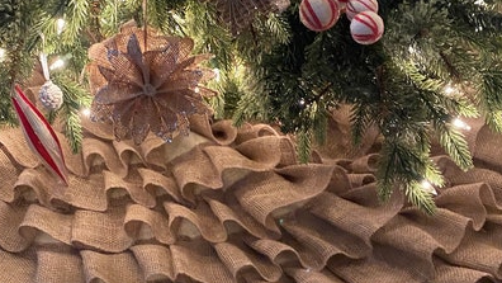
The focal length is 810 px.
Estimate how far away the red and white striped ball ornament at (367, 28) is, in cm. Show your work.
Edge pixels: (349, 28), (384, 28)
Real size ≈ 3.2 cm
Apparent size = 384 - 349 = 35 px
Depth = focal length * real size / apparent size = 810 * 3.2 / 35 = 74.1 cm
